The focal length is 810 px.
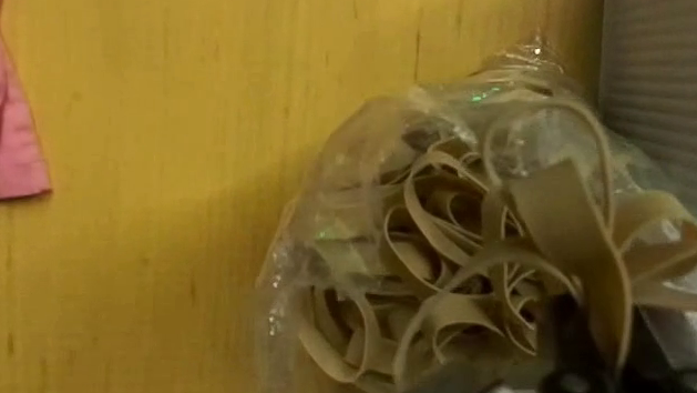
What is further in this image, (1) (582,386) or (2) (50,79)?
(2) (50,79)

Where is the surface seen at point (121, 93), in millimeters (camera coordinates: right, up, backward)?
(-113, 51, -435)

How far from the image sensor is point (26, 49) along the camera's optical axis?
43.7 cm

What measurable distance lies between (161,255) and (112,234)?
2.7 centimetres

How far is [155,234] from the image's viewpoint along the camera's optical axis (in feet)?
1.45

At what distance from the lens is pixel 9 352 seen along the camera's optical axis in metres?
0.46

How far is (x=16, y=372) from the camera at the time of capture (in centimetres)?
45.7

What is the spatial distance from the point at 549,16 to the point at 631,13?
5.9cm

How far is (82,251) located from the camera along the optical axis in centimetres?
44.6

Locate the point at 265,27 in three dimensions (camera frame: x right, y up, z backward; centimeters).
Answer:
(-4.0, 8.4, -42.6)

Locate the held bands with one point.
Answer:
(571, 218)

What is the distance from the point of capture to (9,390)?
0.46 meters

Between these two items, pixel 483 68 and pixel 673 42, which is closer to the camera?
pixel 673 42

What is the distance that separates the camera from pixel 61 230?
1.462 ft

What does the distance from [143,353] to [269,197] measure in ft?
0.36

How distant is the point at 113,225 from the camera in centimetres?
44.3

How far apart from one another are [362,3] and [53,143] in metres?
0.17
